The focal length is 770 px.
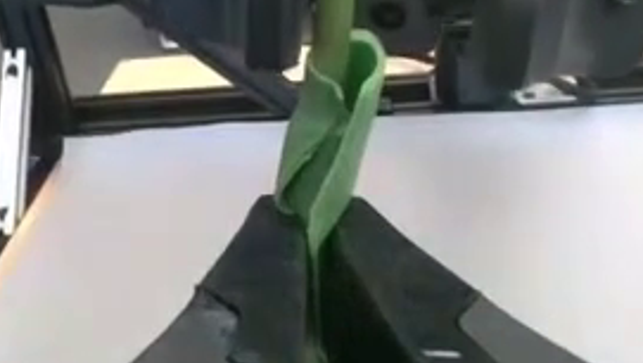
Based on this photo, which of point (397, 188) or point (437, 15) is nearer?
point (437, 15)

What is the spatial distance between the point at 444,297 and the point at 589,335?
395mm

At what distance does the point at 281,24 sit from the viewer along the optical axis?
11.3 cm

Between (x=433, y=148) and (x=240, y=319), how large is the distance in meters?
0.539

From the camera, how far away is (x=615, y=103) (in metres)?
0.623

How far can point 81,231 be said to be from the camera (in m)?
0.563

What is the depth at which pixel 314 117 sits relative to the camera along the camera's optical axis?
10.1cm

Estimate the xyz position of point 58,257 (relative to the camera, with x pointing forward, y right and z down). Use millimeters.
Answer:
(543, -190, 54)

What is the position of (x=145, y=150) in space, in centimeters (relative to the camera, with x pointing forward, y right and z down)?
(64.2, -15.0, -2.6)

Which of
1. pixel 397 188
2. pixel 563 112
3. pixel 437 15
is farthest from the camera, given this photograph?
pixel 563 112

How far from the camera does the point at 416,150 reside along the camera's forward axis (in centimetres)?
60.0

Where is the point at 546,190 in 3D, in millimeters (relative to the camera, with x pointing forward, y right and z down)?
(544, 152, 5)

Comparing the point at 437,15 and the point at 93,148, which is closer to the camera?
the point at 437,15

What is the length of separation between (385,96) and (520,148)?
130 millimetres

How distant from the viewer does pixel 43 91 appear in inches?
24.56

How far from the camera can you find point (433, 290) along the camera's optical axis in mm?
79

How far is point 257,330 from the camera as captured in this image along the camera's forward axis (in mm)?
68

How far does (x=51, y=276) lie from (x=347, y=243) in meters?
0.480

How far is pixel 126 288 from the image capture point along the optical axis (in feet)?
1.674

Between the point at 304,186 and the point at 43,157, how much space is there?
22.82 inches

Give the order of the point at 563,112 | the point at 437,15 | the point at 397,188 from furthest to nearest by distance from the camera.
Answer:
the point at 563,112 > the point at 397,188 > the point at 437,15

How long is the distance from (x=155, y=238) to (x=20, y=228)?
113mm
